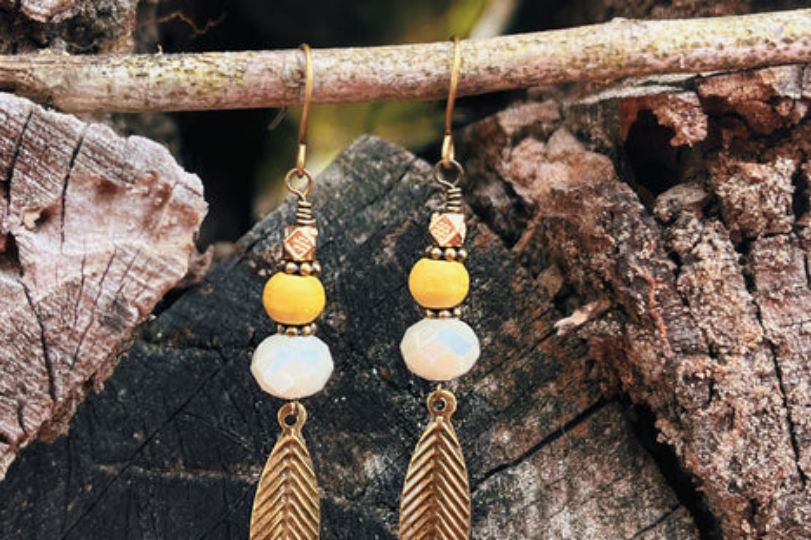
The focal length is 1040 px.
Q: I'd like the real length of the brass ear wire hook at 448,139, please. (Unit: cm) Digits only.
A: 1.9
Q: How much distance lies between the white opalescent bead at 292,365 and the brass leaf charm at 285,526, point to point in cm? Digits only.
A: 1.9
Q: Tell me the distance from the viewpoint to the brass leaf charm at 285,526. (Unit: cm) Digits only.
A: 12.3
